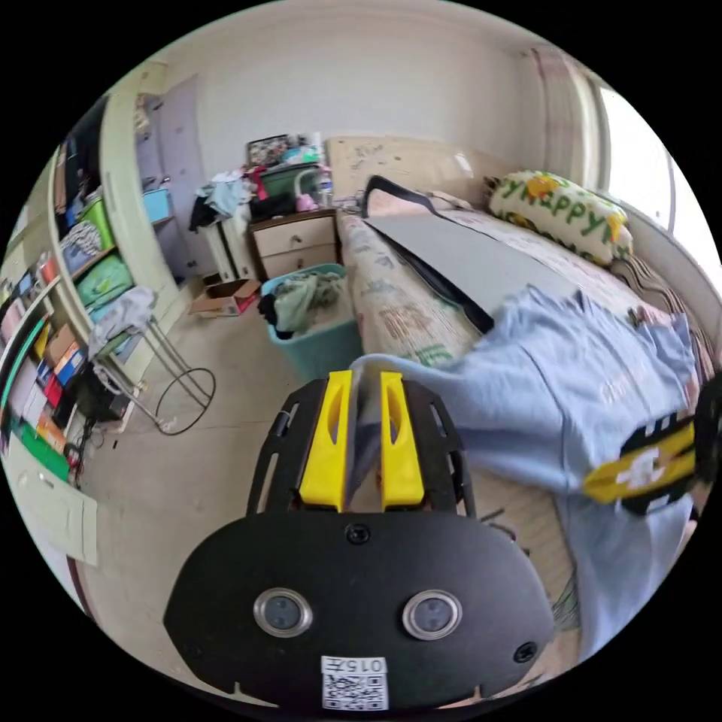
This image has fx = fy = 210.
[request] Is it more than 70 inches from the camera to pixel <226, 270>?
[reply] No
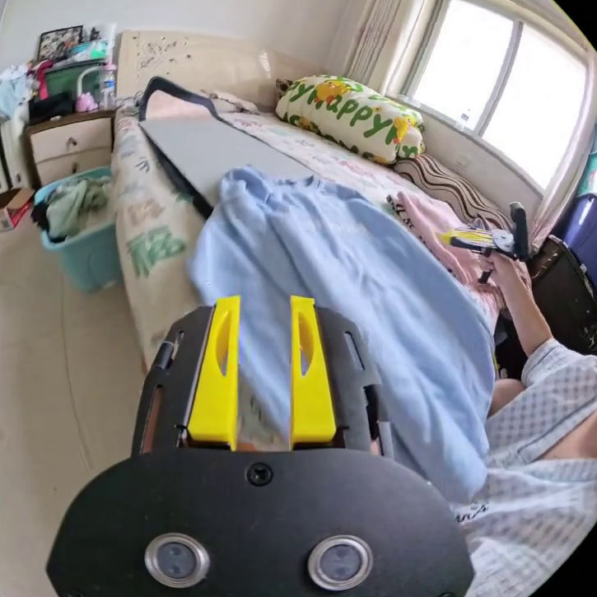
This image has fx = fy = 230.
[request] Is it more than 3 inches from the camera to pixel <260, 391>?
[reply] Yes
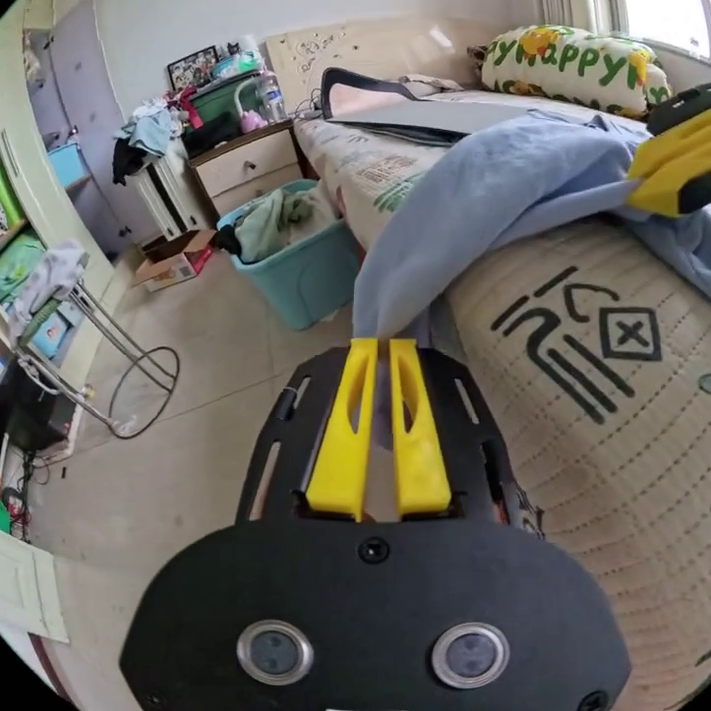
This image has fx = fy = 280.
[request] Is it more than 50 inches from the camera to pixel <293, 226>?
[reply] No
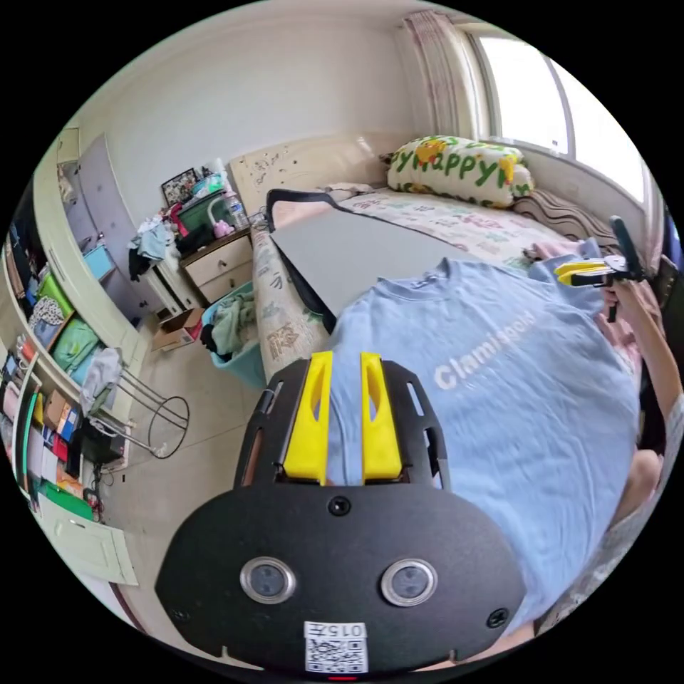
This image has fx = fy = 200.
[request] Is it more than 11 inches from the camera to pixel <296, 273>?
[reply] Yes
